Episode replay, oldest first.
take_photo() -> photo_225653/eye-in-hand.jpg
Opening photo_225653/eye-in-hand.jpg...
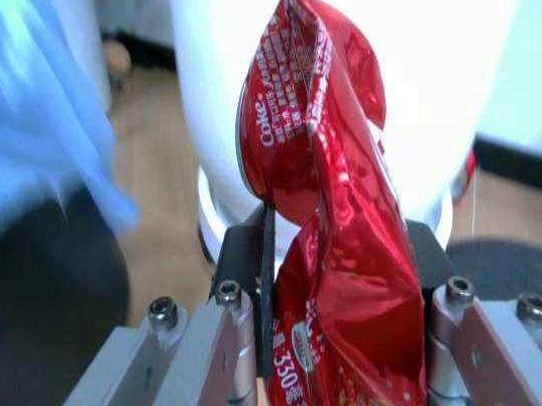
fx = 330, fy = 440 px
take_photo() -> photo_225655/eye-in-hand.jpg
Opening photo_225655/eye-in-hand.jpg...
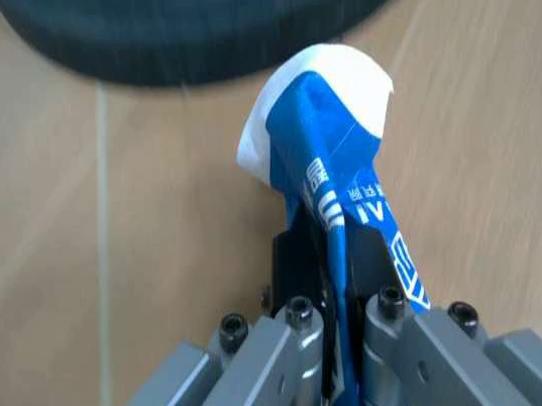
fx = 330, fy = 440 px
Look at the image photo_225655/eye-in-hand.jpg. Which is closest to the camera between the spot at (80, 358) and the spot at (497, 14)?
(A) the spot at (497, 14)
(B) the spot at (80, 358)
(B)
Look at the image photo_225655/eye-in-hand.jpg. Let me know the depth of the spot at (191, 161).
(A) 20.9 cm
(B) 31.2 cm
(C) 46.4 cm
(A)
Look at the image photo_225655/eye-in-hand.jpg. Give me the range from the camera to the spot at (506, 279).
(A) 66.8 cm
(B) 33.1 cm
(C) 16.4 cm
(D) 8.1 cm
(C)
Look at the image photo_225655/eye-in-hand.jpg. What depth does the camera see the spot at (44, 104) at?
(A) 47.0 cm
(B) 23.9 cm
(B)
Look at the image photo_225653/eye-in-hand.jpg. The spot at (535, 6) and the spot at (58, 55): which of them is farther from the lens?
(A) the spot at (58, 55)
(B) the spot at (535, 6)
(B)
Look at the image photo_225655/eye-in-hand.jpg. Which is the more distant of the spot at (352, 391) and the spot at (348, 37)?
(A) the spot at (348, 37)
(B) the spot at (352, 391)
(A)
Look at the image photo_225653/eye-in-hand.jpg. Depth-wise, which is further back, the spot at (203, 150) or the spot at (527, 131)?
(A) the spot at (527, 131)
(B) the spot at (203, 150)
(A)
